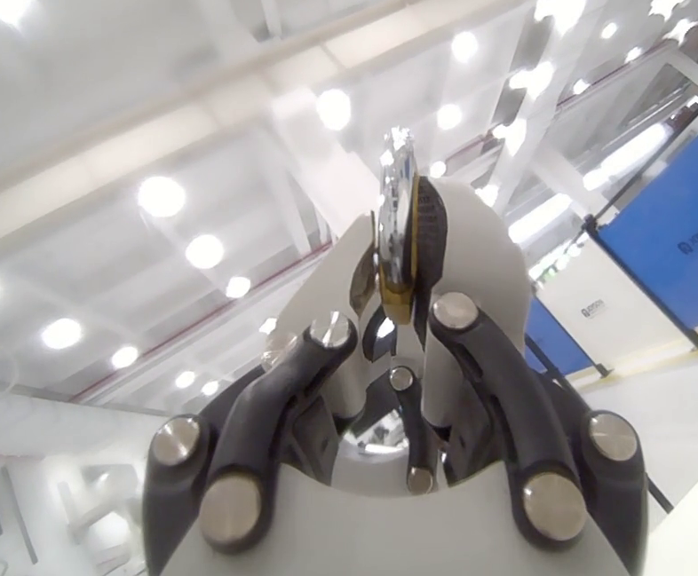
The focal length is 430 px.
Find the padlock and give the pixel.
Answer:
(395, 266)

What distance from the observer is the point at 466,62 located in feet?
15.833

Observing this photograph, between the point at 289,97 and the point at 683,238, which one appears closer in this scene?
the point at 683,238

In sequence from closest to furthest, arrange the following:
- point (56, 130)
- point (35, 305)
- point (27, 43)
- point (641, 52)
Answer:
point (27, 43) < point (56, 130) < point (35, 305) < point (641, 52)

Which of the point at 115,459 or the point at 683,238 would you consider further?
the point at 115,459

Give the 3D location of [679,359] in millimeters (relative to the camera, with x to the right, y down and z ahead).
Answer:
(2420, 557, 2919)

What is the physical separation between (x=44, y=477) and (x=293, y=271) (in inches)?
140.75

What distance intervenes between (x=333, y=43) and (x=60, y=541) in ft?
18.909

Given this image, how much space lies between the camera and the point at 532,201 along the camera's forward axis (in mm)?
6373

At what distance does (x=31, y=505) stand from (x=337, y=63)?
544.9 centimetres

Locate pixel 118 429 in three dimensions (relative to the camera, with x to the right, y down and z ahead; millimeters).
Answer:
(-3005, 1833, 6250)

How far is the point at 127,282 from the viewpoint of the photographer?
515.2 centimetres

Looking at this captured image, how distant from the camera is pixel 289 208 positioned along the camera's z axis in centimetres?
542.3

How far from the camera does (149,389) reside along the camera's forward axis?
658.1 cm

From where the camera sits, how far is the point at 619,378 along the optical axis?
3.720 meters

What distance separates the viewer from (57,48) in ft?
11.199

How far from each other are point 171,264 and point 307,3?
3.276 m

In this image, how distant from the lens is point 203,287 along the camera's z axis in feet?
19.096
